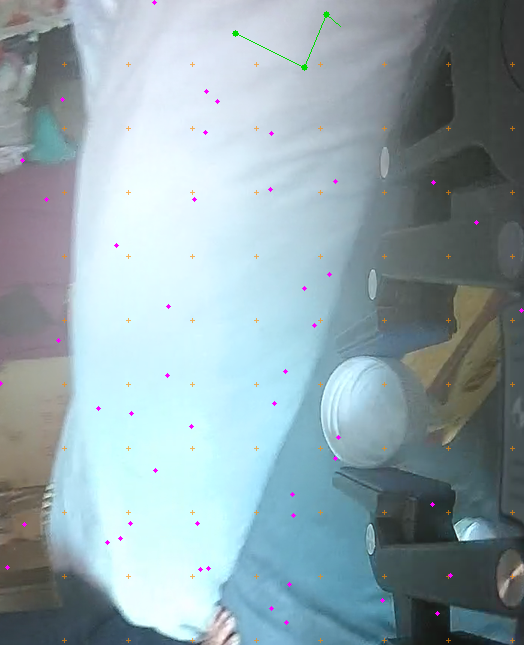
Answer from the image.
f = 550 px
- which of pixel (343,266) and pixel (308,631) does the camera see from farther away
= pixel (308,631)
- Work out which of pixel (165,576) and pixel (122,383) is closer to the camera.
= pixel (122,383)
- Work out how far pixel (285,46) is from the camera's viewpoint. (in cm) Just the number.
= 33.9
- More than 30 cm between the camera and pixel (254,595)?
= yes
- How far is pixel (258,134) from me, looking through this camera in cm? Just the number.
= 38.1
